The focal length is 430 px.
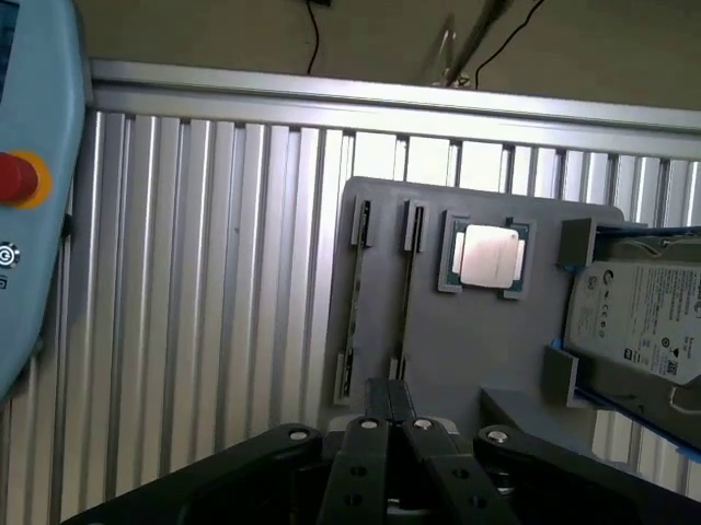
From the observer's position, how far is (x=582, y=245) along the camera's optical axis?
0.935ft

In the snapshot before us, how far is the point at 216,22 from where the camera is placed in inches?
44.81

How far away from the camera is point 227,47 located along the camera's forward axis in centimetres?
114.0

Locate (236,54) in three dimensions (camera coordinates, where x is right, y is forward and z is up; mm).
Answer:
(-303, 1141, 570)

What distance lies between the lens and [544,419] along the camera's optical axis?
0.864 feet

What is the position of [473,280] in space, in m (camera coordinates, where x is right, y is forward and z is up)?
(0.087, 0.301, -0.009)

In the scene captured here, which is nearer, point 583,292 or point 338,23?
point 583,292

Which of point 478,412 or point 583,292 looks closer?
point 583,292

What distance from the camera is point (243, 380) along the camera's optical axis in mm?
321

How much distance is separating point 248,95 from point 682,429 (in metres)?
0.330

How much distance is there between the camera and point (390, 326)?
31.5cm

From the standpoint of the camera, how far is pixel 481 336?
0.316m

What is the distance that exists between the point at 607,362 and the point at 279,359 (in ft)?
0.718

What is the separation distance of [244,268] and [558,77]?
3.882 feet

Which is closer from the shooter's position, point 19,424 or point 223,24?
point 19,424

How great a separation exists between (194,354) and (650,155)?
0.375 meters

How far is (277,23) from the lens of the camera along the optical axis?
1.138 m

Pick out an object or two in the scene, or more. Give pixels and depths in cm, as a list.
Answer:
- square silver processor chip (489, 256): 30.1 cm
- similar strip (408, 286): 30.9 cm
- ram (352, 296): 30.3 cm
- holder (459, 339): 31.6 cm
